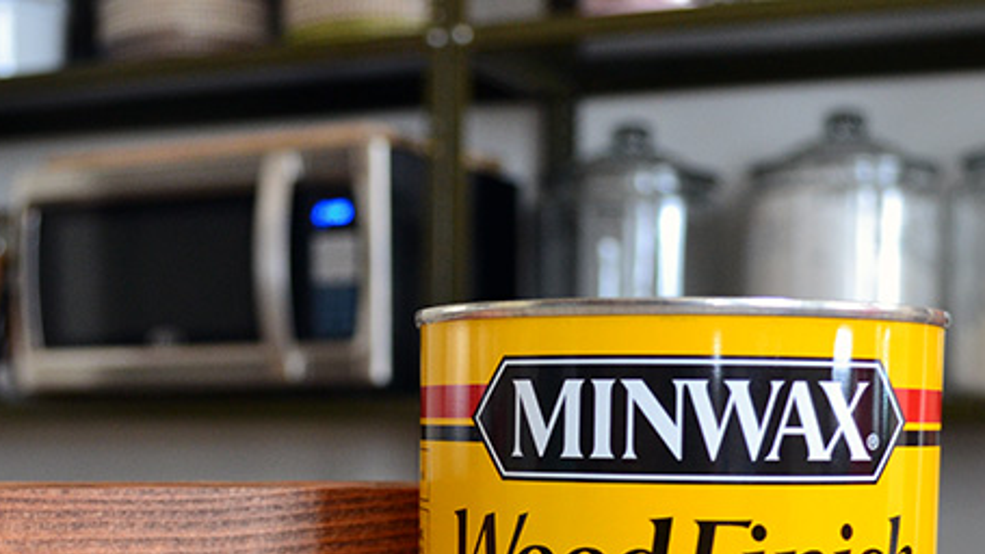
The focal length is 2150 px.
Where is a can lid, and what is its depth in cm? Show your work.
Location: (683, 308)
Opposite edges: (418, 312), (947, 317)
Size in pixels = sqrt((947 - 418)**2 + (317 - 312)**2) = 529 px
True size ~ 10.4 cm
Distance = focal length * true size / size in pixels = 2150 * 10.4 / 529 = 42.3 cm
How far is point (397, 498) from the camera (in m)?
0.476
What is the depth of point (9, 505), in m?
0.461
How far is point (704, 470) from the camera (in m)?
0.419
